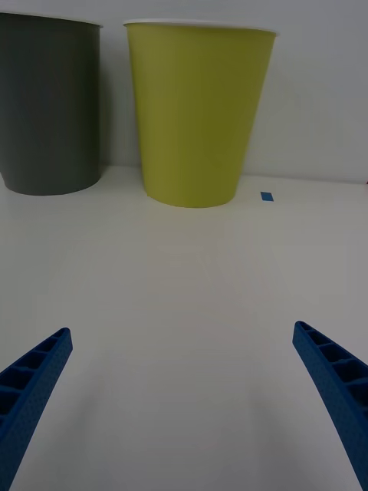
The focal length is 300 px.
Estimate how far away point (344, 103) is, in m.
0.523
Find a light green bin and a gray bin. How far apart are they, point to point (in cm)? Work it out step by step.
Light green bin: at (195, 115), depth ≈ 37.6 cm
Gray bin: at (50, 107), depth ≈ 40.5 cm
Difference across the image ≈ 19.7 cm
Depth difference = 40.5 - 37.6 = 2.9 cm
Distance = sqrt(difference across the image^2 + depth difference^2) = sqrt(19.7^2 + 2.9^2) = 19.9 cm
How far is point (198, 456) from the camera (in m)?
0.175
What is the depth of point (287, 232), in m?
0.410
